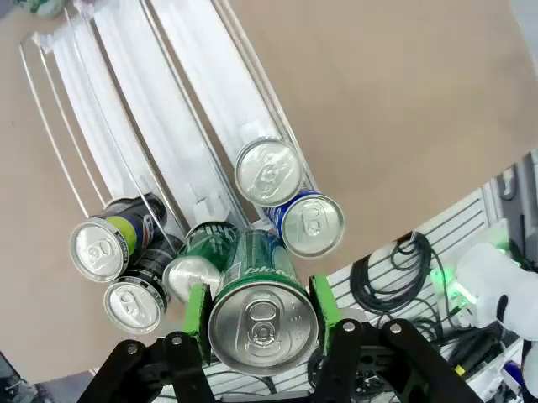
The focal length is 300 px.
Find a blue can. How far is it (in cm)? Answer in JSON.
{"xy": [308, 224], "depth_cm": 23.2}
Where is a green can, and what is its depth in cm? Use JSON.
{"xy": [200, 262], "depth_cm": 23.4}
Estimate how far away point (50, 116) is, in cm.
32.6
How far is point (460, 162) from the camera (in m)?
0.375
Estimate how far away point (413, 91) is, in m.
0.349
